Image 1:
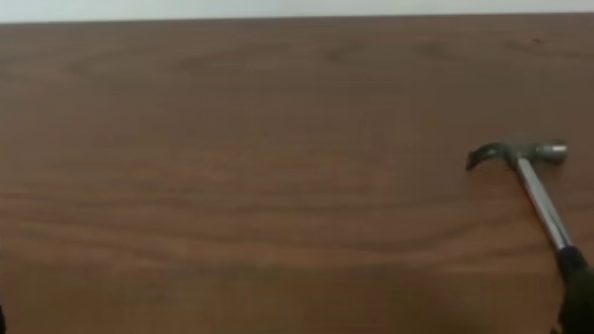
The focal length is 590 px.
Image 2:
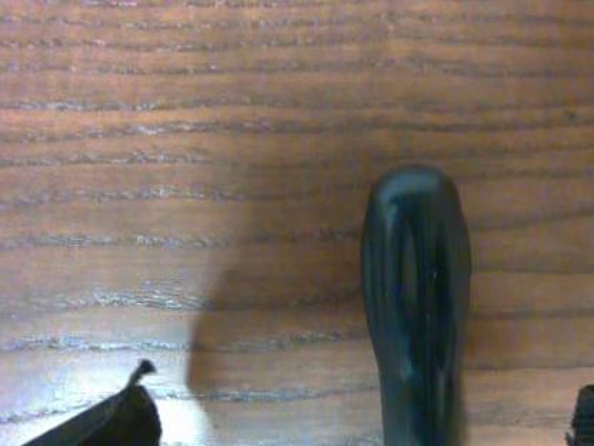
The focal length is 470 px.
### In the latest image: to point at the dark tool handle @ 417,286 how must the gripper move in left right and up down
Right: 1.1 centimeters and up: 2.7 centimeters.

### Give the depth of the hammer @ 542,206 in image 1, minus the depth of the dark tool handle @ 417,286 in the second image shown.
25.5 centimeters.

